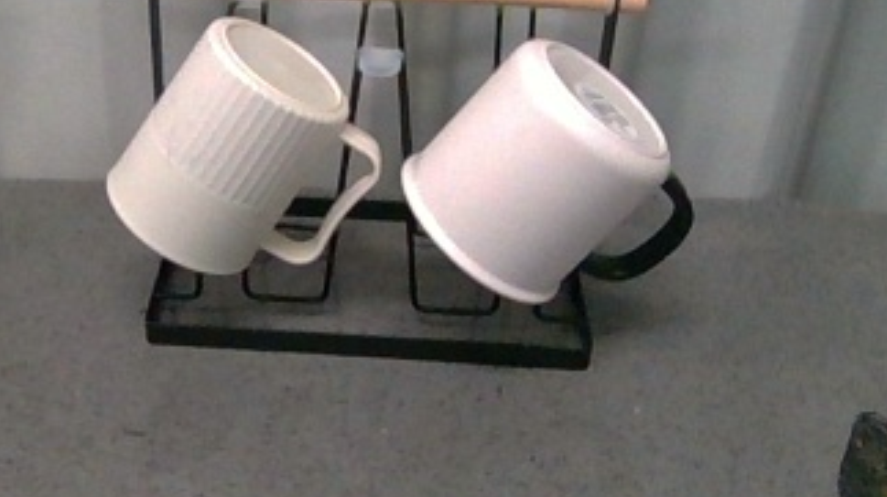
The gap between the jaw tips and the cup at [254, 108] is about 38 cm.
